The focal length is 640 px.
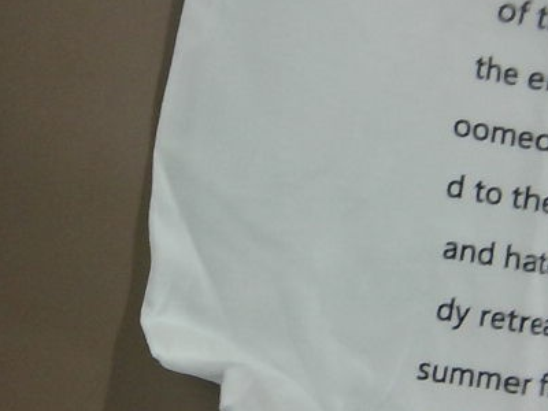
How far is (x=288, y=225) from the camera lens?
230 millimetres

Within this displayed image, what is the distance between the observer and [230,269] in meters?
0.227

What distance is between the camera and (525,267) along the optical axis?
247 millimetres

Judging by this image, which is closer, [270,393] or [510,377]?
[270,393]

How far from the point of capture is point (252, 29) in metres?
0.224

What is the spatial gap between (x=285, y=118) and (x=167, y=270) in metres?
0.068

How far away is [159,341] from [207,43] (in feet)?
0.346

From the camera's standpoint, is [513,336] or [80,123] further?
[513,336]

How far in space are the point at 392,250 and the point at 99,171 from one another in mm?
109

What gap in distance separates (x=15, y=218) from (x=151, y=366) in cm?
6.9

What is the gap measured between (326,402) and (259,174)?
0.086 m

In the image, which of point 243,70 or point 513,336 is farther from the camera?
point 513,336

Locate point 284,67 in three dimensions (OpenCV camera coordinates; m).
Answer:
(0.004, -0.049, 0.227)

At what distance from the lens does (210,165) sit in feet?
0.734

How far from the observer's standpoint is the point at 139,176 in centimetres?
22.1

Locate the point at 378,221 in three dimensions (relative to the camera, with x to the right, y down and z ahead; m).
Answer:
(0.038, 0.006, 0.236)

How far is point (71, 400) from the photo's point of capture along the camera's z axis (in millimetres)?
218

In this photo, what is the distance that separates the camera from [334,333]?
0.234 metres

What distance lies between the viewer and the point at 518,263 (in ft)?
0.809

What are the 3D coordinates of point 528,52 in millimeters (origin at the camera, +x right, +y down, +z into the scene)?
(96, -58, 246)

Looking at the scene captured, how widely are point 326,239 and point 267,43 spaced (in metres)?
0.073
